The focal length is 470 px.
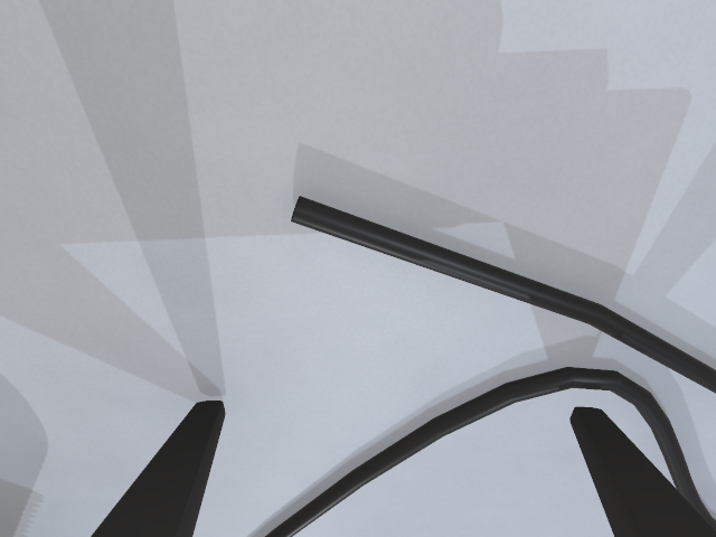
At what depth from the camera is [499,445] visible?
133 millimetres

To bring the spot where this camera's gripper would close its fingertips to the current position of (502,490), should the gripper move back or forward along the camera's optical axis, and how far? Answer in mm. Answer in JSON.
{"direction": "forward", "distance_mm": 30}

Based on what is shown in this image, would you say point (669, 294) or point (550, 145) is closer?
point (550, 145)

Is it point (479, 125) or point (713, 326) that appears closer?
point (479, 125)

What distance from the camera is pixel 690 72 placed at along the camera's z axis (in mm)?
78

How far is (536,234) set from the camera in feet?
0.308

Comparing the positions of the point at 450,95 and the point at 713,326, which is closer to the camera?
the point at 450,95

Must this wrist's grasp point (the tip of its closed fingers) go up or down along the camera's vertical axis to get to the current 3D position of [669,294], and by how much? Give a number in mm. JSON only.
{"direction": "up", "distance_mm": 29}

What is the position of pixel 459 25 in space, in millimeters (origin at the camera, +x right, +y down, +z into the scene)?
(16, -38, 72)

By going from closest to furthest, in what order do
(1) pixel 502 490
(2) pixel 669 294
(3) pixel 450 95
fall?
1. (3) pixel 450 95
2. (2) pixel 669 294
3. (1) pixel 502 490

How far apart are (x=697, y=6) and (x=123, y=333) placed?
0.123 meters

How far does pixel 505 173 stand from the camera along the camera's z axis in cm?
8.6

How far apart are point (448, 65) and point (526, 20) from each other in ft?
0.043

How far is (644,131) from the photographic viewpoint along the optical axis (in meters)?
0.083

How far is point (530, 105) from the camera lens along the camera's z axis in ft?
0.261

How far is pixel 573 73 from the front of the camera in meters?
0.077

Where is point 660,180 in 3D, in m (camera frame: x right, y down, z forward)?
(0.057, -0.017, 0.088)

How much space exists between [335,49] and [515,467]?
125 mm

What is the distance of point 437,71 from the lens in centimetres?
7.6

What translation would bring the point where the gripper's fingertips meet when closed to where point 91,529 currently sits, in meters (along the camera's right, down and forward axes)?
(-0.095, 0.048, 0.033)

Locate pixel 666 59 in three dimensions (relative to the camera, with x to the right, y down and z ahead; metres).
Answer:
(0.051, -0.034, 0.076)

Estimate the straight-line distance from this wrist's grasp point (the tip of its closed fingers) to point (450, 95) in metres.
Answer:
0.075

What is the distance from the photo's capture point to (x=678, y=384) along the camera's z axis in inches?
4.75

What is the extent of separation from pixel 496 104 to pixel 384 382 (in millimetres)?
69

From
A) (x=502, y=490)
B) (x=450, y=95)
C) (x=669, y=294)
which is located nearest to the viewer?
(x=450, y=95)
